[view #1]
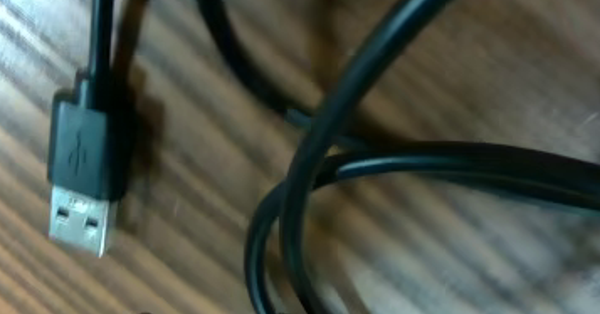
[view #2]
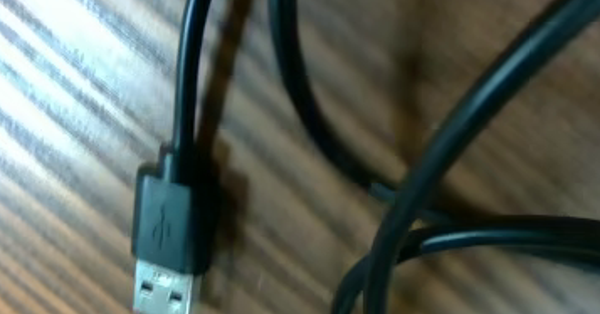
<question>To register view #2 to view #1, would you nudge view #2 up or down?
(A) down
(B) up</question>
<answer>(B) up</answer>
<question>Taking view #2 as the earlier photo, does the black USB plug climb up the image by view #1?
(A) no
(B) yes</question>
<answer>(B) yes</answer>
